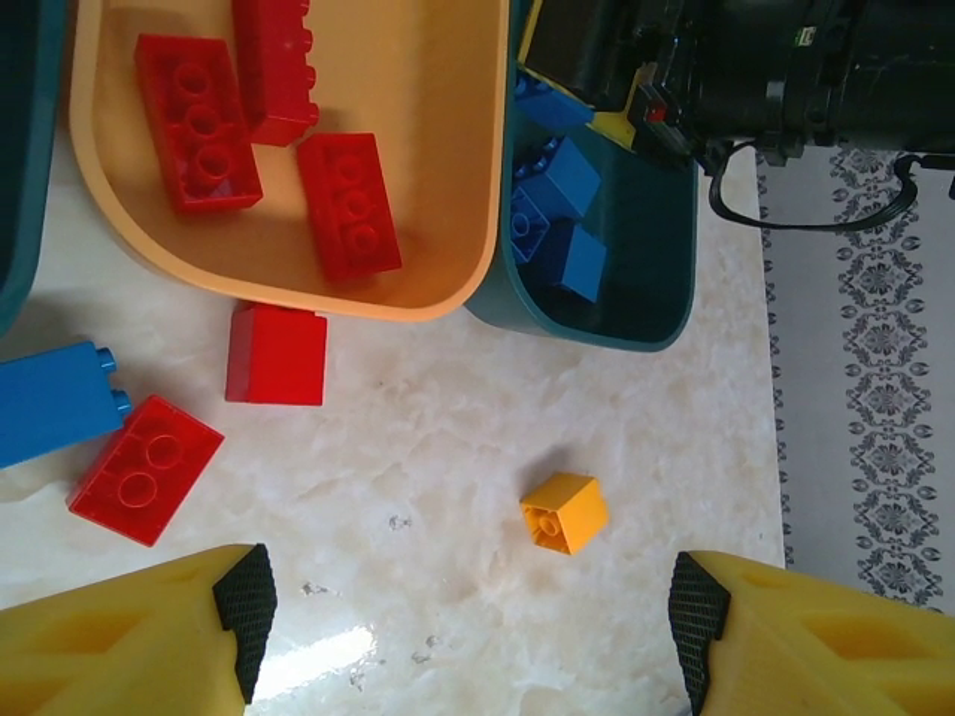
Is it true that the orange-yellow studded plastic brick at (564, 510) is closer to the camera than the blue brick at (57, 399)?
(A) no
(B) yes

(A) no

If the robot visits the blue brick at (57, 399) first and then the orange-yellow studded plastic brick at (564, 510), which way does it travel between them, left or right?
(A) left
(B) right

(B) right

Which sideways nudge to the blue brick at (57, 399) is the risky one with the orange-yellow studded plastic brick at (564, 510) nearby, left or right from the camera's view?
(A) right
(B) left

(A) right

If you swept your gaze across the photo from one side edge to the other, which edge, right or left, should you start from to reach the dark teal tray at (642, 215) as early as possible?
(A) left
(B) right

(B) right

